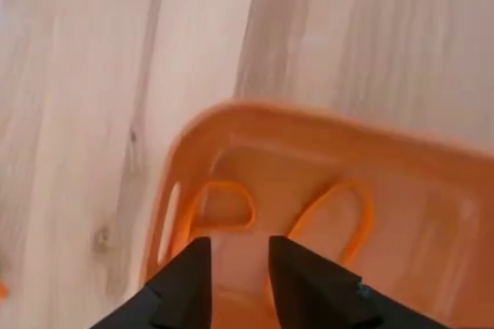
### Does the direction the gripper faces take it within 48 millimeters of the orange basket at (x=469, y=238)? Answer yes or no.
No.

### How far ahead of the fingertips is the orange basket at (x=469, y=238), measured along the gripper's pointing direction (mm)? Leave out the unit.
61

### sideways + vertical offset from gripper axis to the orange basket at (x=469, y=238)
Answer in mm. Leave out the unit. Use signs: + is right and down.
115, 25

